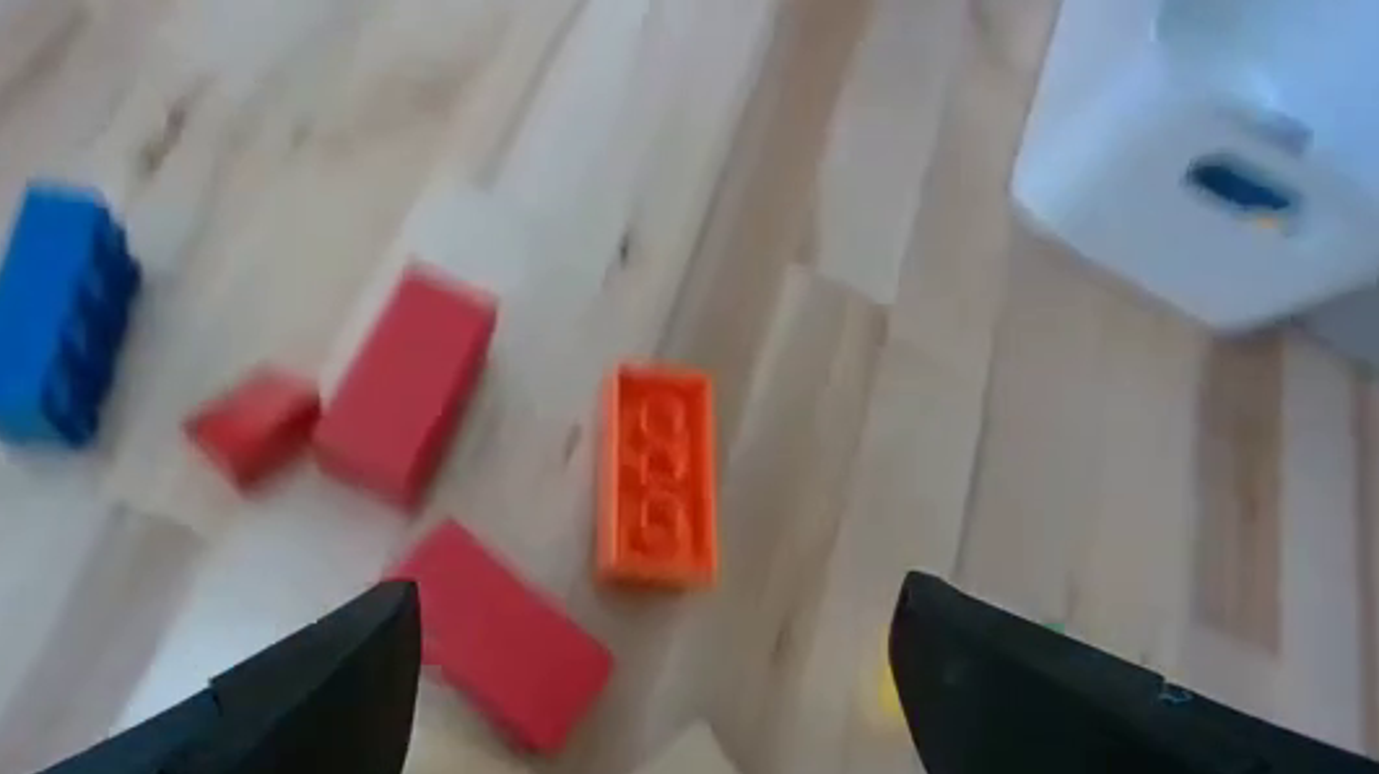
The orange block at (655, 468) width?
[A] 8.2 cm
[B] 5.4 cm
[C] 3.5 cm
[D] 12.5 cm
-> [C]
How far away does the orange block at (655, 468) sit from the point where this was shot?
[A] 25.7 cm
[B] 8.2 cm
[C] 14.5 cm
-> [A]
